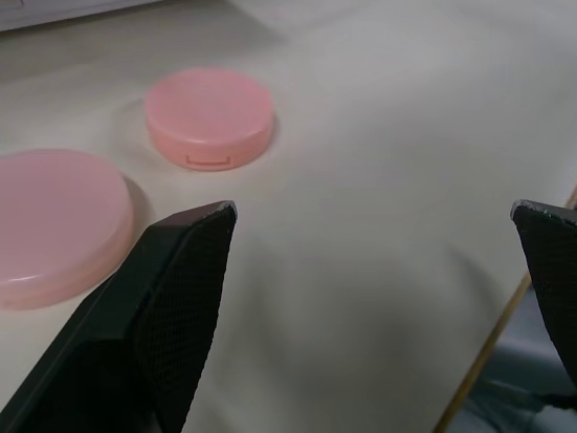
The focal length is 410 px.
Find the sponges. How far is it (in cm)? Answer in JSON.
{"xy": [209, 117], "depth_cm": 17.6}
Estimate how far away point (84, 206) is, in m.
0.131
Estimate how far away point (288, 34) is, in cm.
26.4
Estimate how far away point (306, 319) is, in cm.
12.6
